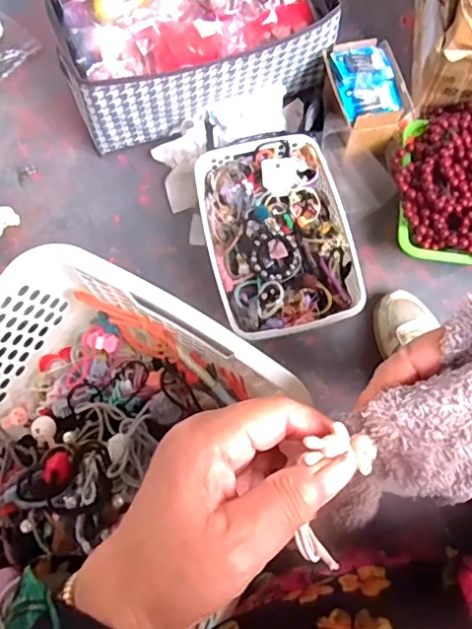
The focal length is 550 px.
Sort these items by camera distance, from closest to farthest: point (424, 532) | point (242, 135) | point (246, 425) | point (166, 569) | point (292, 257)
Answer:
point (166, 569) → point (246, 425) → point (424, 532) → point (292, 257) → point (242, 135)

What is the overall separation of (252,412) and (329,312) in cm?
56.7

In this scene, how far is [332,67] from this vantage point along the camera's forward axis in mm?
835

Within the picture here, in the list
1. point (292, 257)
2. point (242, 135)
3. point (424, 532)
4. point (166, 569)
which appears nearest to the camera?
point (166, 569)

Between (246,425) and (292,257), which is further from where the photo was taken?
(292,257)

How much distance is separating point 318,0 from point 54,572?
90.8 centimetres

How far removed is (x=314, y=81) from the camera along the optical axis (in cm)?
92.3

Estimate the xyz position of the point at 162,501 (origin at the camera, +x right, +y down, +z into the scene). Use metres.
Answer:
(-0.028, 0.072, 0.220)

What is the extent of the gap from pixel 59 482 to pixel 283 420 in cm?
17.3

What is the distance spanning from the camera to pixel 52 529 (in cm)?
34.6

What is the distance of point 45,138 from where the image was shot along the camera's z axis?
943mm

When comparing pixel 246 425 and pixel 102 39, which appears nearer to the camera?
pixel 246 425

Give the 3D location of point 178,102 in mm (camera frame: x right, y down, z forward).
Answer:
(-85, -319, 825)

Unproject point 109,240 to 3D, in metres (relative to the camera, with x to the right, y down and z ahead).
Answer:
(-0.200, -0.119, 0.892)

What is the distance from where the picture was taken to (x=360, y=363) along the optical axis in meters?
0.82

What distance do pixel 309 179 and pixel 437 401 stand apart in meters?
0.65

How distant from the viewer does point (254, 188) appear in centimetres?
80.7

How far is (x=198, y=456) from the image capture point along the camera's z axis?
220 mm

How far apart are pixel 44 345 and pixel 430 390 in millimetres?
261

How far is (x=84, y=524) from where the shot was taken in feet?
1.11

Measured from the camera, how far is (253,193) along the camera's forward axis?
0.81 meters

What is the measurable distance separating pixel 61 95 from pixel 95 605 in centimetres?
94.7

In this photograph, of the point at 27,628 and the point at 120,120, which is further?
the point at 120,120
